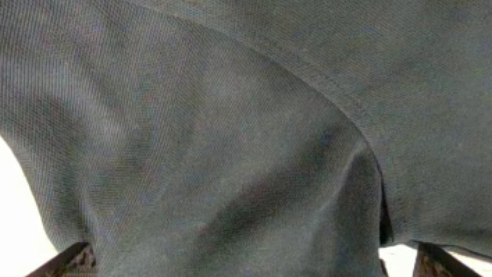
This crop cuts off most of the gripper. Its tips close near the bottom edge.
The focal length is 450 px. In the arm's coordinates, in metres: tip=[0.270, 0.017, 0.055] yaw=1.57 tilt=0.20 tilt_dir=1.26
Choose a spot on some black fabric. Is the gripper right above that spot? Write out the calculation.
Black fabric: at (273, 42)
Going straight down, the gripper lands at: (218, 107)
Offset right in the picture ~ 0.019 m
Offset up in the picture ~ 0.022 m
Picture right, in the arm's axes = (cos(yaw), sin(yaw)) = (cos(1.57), sin(1.57)) = (0.001, 1.000)
Picture up, in the arm's axes = (-sin(yaw), cos(yaw)) = (-1.000, 0.001)
Move = offset right * picture right + offset up * picture up = 0.019 * (0.001, 1.000) + 0.022 * (-1.000, 0.001) = (-0.022, 0.019) m
Target = tip + move = (0.270, 0.017) + (-0.022, 0.019) = (0.248, 0.036) m
Distance to move = sqrt((-0.022)**2 + 0.019**2) = 0.029 m
Lined up (within 0.02 m)? 0.029 >= 0.02, so no
